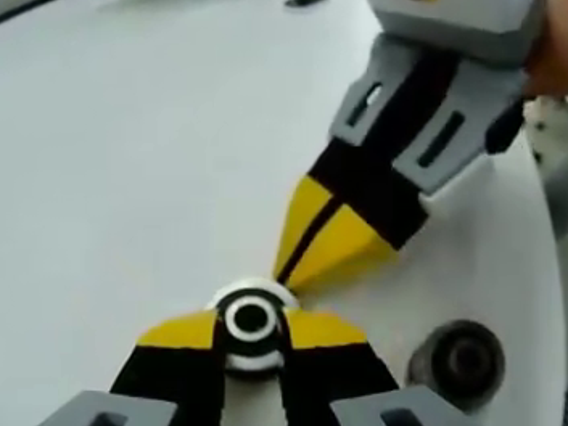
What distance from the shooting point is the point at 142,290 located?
0.504 feet

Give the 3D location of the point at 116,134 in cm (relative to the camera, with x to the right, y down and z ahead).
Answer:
(-13.1, -5.9, 24.0)

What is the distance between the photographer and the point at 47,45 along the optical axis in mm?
411

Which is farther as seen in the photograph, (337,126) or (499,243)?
(499,243)

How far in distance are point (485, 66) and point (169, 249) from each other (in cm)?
17.0

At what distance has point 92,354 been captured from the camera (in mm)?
128

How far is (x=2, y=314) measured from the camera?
12.9cm

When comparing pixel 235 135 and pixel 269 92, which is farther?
pixel 269 92

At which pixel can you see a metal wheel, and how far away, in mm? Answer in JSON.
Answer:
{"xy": [253, 317], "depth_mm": 129}

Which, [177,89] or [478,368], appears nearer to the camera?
[478,368]

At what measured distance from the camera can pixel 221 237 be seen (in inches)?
7.06

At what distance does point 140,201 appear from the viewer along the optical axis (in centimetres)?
19.4

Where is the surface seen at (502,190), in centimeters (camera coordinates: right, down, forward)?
(15.9, -0.9, 21.1)

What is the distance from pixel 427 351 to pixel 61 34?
67.1 centimetres

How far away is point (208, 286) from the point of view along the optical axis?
0.520ft

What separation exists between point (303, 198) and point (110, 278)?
0.104 metres

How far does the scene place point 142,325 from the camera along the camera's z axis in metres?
0.141

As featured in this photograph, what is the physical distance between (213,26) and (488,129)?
44.0 centimetres
